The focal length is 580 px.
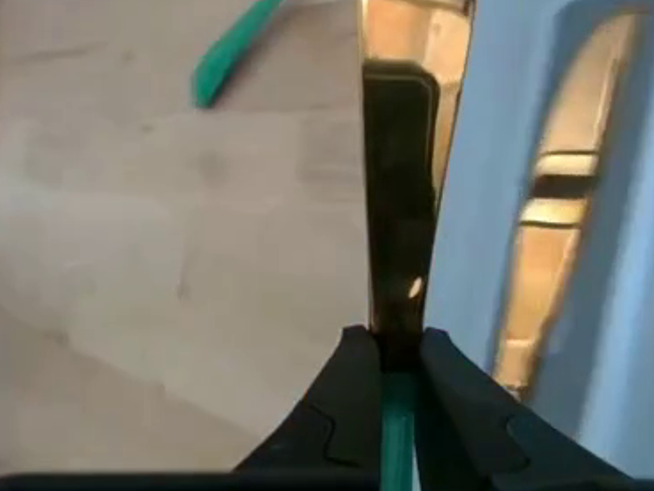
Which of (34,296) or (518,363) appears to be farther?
(34,296)

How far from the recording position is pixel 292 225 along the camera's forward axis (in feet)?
0.795

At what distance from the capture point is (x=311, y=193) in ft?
0.778

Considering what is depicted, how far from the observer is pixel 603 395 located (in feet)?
0.520

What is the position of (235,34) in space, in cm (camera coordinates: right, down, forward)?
(-4.3, -9.8, 26.9)

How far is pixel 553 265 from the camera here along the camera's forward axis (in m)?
0.172

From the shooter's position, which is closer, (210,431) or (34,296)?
(210,431)

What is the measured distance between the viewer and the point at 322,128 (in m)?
0.237

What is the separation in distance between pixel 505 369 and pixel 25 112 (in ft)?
1.259

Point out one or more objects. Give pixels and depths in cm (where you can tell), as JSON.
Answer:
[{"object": "green handle", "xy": [393, 420]}, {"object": "blade", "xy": [416, 2], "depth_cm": 7.8}]

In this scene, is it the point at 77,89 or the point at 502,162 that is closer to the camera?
the point at 502,162

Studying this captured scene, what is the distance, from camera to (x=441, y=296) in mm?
196

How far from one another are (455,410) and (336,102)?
180mm

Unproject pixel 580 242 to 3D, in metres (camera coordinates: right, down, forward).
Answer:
(0.075, -0.001, 0.167)

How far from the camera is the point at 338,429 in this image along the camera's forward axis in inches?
2.63

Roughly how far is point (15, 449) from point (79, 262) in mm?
140

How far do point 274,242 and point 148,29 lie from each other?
0.162 m

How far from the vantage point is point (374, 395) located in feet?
0.249
